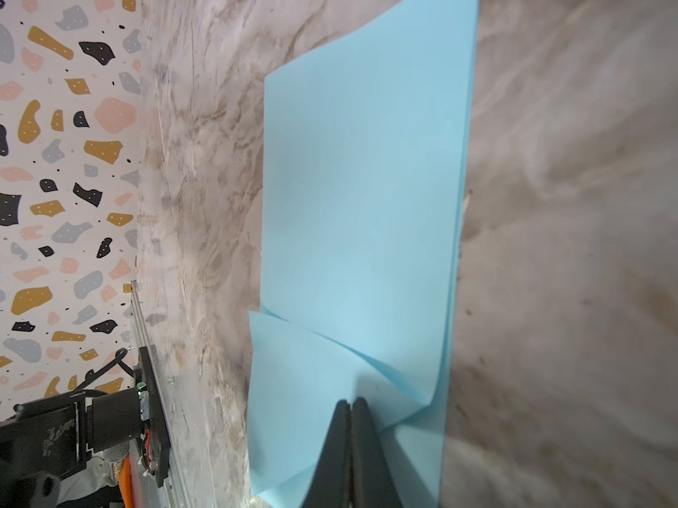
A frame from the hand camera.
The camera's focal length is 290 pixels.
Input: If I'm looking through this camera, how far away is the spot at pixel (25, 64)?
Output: About 46.4 centimeters.
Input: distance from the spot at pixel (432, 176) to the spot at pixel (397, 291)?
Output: About 3.2 centimeters.
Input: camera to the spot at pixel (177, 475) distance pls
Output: About 32.2 centimeters.
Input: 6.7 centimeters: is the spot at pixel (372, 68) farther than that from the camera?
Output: Yes.
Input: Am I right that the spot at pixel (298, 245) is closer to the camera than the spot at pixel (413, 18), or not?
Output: No.
